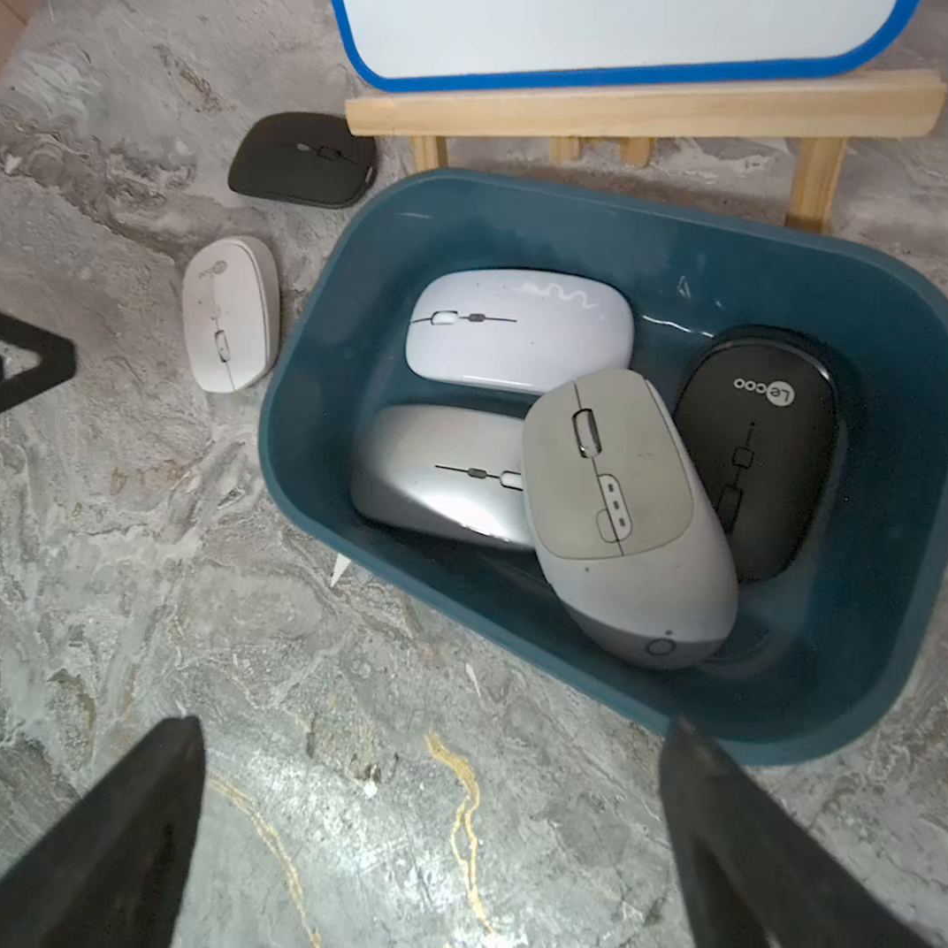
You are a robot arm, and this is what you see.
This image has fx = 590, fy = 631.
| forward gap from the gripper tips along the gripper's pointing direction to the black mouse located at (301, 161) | 0.353 m |
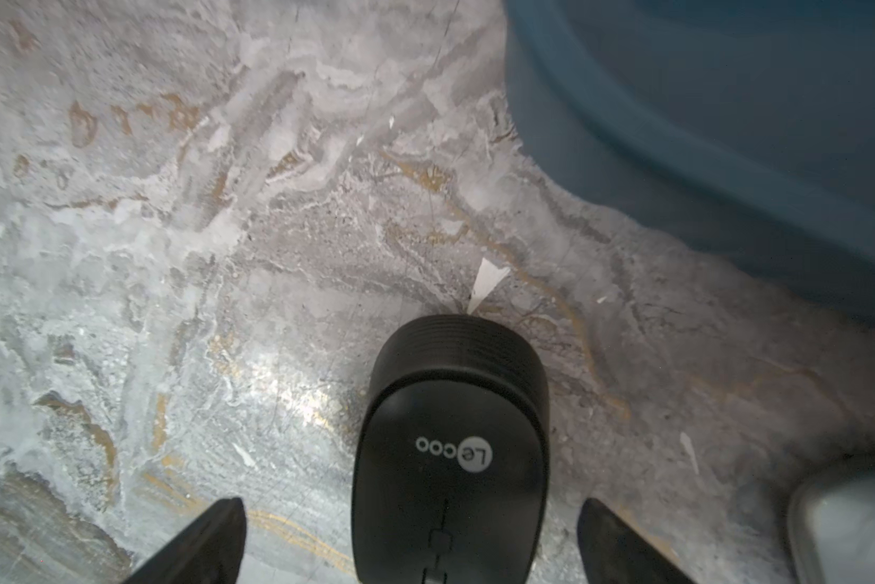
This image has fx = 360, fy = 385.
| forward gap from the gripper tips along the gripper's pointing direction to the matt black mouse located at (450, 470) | 0.006 m |
